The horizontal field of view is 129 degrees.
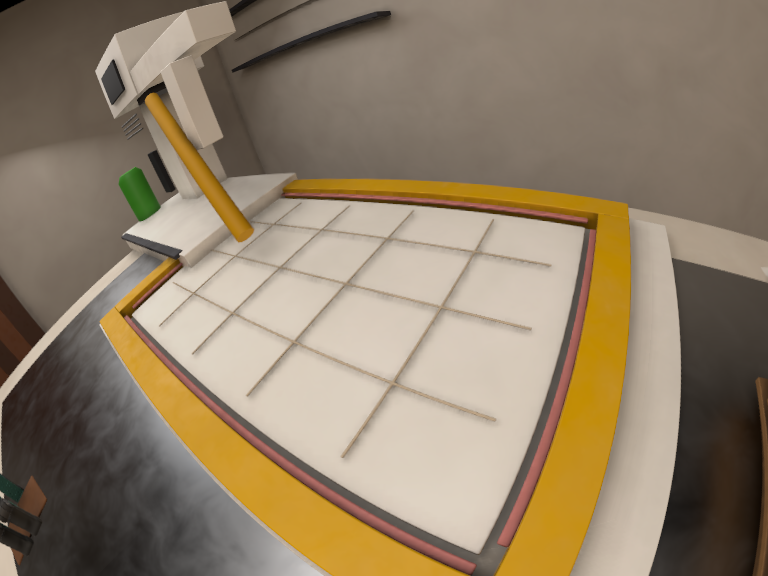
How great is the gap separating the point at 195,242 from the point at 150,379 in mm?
362

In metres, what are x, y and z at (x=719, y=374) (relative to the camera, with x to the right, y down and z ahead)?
(0.360, 0.093, 0.231)

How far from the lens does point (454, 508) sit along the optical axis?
223 millimetres

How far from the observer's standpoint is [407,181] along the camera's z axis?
2.115ft

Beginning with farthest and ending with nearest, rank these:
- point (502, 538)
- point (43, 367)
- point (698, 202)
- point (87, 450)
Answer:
point (698, 202) → point (43, 367) → point (87, 450) → point (502, 538)

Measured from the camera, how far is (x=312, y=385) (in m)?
0.350

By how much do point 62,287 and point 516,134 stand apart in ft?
8.806

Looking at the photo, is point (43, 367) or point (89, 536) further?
point (43, 367)

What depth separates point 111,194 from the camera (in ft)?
5.290

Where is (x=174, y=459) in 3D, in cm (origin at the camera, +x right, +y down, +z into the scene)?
(-25.1, 20.6, 32.0)

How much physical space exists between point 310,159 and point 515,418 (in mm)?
2303

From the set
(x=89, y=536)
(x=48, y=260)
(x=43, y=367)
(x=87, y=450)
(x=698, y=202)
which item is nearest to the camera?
(x=89, y=536)

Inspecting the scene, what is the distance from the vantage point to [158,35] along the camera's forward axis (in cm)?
58.0

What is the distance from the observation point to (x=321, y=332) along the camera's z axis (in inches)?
16.08

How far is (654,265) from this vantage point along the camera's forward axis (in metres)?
0.366

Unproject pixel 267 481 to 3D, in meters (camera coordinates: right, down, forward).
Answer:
(-0.102, 0.169, 0.254)

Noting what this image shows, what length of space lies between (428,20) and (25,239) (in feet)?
8.070

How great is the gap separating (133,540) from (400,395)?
36.1cm

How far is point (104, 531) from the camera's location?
0.795 ft

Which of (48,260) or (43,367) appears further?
(48,260)

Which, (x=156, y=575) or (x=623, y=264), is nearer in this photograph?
(x=156, y=575)

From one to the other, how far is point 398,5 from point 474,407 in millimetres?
1714

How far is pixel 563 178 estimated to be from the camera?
141.7cm
